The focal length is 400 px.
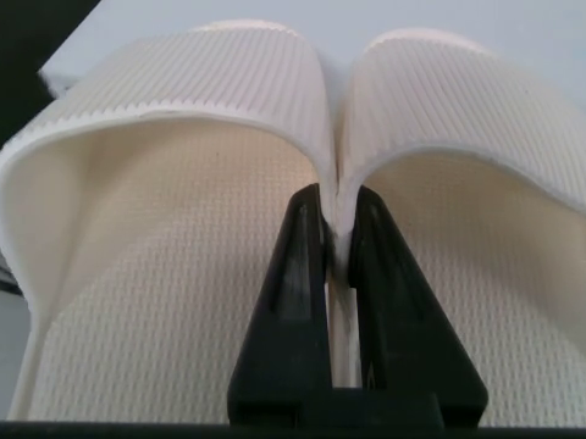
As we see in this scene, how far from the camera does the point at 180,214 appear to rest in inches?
8.25

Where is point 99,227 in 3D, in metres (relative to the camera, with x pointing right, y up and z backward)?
(-0.098, -0.004, -0.206)

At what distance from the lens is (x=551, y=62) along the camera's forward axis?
318 mm

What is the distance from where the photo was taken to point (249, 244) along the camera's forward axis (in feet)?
0.65

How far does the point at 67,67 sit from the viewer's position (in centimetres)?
30.9

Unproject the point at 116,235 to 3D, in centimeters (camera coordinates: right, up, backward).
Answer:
(-8.9, -0.8, -20.5)

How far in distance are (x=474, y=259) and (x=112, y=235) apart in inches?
6.83

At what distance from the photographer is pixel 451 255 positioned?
0.17m

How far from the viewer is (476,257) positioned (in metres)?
0.17

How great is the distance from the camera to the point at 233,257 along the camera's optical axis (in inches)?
7.78

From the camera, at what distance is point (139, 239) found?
205mm

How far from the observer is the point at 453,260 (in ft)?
0.56

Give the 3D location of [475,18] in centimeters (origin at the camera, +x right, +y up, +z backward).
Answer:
(16.6, 18.3, -35.4)
